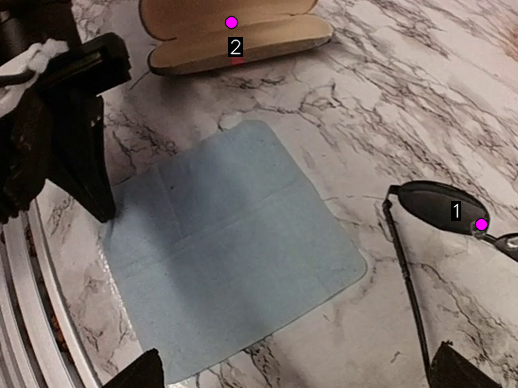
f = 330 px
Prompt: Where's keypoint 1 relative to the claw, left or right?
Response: Right.

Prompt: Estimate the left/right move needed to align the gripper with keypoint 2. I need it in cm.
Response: 5.6 cm to the left.

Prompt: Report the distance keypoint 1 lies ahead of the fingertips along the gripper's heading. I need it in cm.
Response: 8.4 cm.

